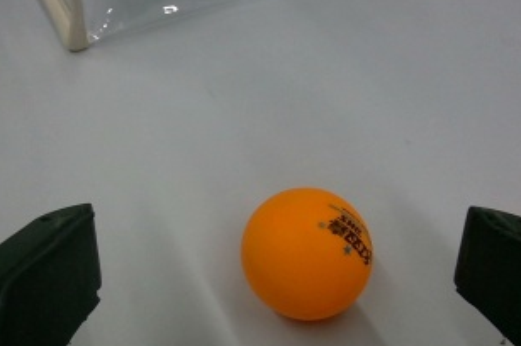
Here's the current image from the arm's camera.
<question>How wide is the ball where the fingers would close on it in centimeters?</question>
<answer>Around 3.7 centimetres.</answer>
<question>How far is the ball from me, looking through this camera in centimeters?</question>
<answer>Around 9.7 centimetres.</answer>
